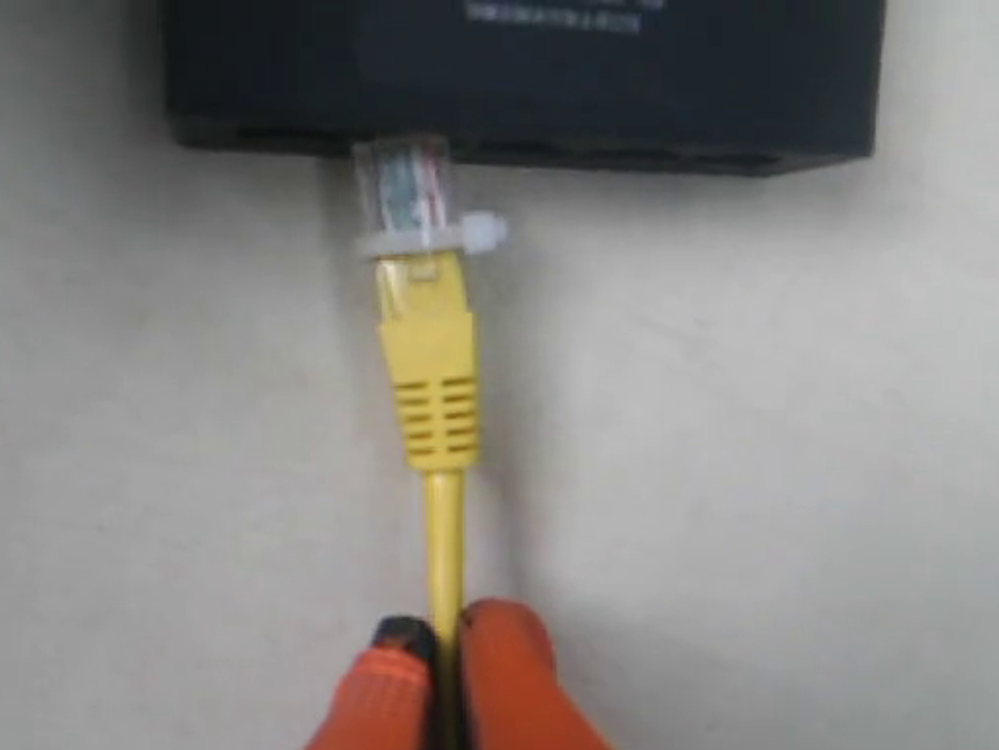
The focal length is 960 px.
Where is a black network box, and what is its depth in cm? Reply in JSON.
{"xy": [686, 87], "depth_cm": 11.0}
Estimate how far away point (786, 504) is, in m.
0.148
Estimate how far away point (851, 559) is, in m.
0.152
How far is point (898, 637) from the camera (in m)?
0.156
